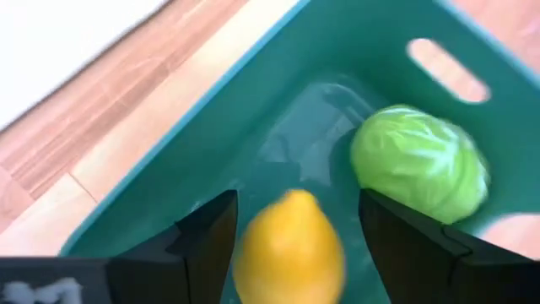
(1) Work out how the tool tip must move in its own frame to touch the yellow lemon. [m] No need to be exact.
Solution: left: 0.00 m, down: 0.01 m, back: 0.02 m
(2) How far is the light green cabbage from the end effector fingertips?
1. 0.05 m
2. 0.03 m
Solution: 1
